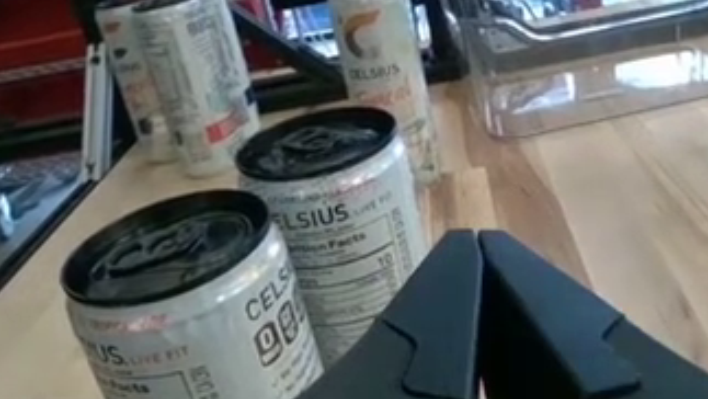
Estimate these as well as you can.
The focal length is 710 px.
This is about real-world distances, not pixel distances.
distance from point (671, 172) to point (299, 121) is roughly 31.7 cm
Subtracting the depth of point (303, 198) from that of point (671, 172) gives 25.2 cm.
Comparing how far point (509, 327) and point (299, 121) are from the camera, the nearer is point (509, 327).
